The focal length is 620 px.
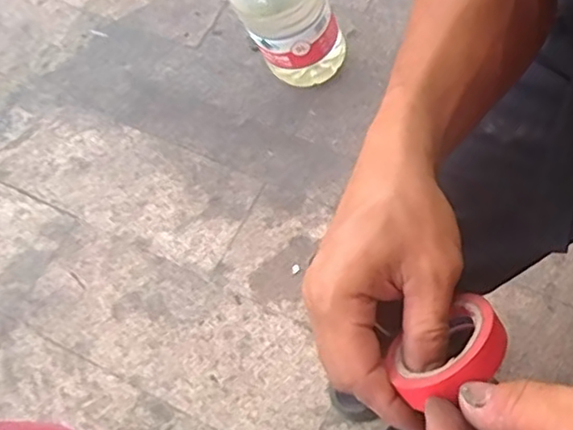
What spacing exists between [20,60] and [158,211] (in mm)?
444

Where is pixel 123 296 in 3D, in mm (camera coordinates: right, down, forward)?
(-252, 129, 1147)

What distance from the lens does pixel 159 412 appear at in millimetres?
1069

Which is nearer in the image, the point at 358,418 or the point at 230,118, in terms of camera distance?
the point at 358,418

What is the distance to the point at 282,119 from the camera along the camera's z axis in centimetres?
117.7

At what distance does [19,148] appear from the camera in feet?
4.24

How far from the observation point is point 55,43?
52.85 inches

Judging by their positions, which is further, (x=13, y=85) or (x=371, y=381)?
(x=13, y=85)

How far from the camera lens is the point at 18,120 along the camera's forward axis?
51.43 inches

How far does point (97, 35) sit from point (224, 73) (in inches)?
11.32

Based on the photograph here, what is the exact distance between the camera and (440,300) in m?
0.28

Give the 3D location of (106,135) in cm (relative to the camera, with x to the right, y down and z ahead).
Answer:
(-31.5, -15.5, 126.0)

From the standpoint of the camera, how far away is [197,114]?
1224mm

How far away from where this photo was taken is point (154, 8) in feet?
4.40

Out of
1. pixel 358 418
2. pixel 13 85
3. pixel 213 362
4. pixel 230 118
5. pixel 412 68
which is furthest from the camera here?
pixel 13 85

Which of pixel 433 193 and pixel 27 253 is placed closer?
pixel 433 193

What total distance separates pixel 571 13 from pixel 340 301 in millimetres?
333

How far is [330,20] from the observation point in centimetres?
106.9

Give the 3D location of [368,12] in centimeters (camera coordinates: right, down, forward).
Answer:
(16.7, -40.7, 120.8)

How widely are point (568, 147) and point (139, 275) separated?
2.771ft

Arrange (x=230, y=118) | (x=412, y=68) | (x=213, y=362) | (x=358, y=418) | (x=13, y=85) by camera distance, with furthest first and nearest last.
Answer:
(x=13, y=85), (x=230, y=118), (x=213, y=362), (x=358, y=418), (x=412, y=68)

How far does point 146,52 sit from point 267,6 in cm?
37.2

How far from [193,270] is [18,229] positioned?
32.4 cm
